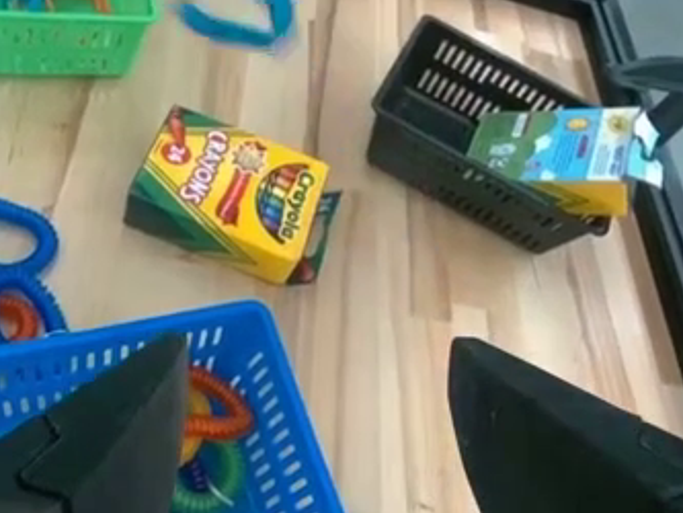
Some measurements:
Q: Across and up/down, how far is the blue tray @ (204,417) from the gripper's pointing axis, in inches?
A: left: 1.5, down: 4.4
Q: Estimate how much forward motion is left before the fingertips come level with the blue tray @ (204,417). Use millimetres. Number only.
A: 144
